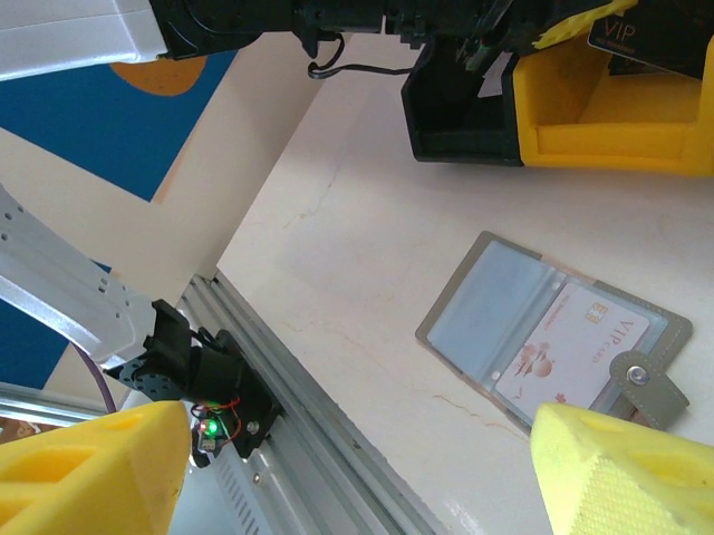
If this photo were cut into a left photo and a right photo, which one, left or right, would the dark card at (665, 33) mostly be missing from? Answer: Left
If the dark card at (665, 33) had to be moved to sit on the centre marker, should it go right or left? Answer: Left
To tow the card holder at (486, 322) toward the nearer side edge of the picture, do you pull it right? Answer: Yes
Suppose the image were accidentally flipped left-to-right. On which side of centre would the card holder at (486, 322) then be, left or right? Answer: Left
